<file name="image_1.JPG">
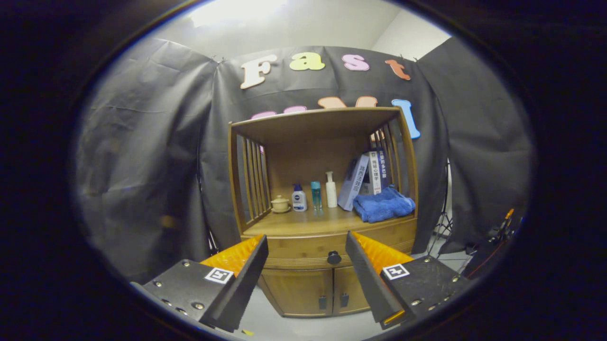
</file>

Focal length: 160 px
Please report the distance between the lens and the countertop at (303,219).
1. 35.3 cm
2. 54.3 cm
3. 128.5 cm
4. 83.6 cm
2. 54.3 cm
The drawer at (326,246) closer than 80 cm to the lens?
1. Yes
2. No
1. Yes
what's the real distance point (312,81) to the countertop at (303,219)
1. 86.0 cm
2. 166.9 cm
1. 86.0 cm
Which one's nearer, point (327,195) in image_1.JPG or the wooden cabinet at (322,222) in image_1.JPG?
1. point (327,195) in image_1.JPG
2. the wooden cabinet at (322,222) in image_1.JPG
2. the wooden cabinet at (322,222) in image_1.JPG
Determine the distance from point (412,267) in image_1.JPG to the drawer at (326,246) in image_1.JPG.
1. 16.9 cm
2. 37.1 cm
2. 37.1 cm
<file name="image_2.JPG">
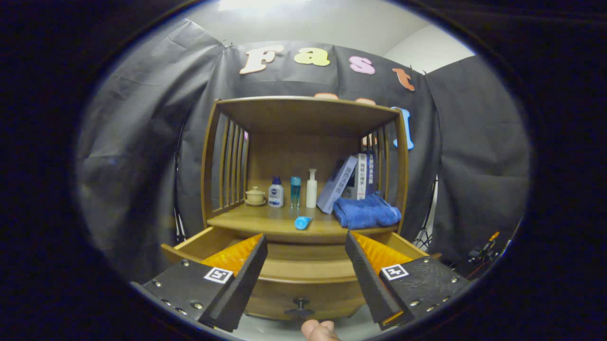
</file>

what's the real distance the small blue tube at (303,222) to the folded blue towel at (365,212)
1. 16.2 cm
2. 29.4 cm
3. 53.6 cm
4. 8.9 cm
1. 16.2 cm
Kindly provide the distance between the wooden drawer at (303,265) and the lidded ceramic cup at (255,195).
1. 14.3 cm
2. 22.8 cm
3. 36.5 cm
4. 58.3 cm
3. 36.5 cm
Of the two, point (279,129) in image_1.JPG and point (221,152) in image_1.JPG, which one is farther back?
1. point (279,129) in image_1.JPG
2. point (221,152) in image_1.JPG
2. point (221,152) in image_1.JPG
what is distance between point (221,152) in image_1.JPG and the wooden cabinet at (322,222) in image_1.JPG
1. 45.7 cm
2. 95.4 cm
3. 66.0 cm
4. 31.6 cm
3. 66.0 cm
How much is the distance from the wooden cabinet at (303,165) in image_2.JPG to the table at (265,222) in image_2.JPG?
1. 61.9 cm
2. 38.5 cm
2. 38.5 cm
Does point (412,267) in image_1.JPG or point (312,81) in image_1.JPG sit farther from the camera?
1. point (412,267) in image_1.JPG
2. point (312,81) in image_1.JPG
2. point (312,81) in image_1.JPG
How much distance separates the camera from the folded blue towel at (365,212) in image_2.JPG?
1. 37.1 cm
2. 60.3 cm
1. 37.1 cm
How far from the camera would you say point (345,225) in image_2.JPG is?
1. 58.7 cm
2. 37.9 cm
2. 37.9 cm
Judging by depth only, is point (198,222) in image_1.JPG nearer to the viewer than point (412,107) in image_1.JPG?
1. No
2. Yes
2. Yes
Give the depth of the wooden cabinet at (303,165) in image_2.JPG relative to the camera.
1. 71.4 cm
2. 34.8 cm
1. 71.4 cm
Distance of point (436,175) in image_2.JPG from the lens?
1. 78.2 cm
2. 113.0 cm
1. 78.2 cm
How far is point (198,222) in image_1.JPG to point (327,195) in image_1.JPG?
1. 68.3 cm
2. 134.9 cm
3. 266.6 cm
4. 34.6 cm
1. 68.3 cm
